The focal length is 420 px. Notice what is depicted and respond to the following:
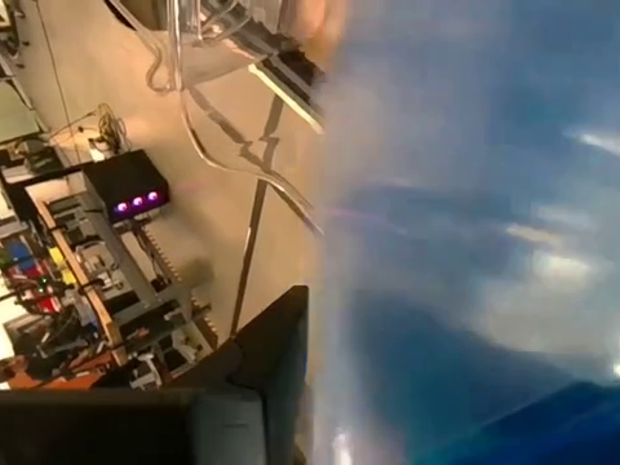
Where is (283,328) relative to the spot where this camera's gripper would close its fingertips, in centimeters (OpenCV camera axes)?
(-2.0, -0.2, -3.0)

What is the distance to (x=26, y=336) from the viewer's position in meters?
3.179

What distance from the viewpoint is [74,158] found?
161.87 inches

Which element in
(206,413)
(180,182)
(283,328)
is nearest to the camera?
(206,413)

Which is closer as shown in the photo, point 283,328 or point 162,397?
point 162,397

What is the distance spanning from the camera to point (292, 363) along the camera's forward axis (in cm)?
7.2

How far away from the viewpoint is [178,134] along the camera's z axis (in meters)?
2.759

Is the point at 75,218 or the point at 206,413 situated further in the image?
the point at 75,218

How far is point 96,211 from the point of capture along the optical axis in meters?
3.186

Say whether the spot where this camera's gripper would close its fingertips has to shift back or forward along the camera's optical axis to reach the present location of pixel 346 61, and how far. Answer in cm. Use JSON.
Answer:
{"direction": "forward", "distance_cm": 13.7}

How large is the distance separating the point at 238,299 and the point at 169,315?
0.580 metres

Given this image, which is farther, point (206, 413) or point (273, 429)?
point (273, 429)

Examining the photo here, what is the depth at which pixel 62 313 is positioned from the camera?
3186mm

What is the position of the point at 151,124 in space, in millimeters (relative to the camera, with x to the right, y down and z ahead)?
(-1126, -769, 3029)

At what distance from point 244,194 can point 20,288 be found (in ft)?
6.863

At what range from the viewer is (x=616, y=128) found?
0.508 ft

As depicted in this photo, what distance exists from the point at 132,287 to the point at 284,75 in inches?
117.30

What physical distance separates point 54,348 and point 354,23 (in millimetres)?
3625

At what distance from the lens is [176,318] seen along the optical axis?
3262 mm

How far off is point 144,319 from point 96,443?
318.5 centimetres

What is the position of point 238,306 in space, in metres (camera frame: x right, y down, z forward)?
(-0.530, 0.553, 3.134)

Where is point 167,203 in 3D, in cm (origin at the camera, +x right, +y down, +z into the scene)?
(-113.2, -23.1, 337.5)

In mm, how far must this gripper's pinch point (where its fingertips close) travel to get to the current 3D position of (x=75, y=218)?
3547

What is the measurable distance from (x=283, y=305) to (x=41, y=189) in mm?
3943

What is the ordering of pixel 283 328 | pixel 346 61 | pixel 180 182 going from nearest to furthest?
pixel 283 328 < pixel 346 61 < pixel 180 182

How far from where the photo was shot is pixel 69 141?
412.6 cm
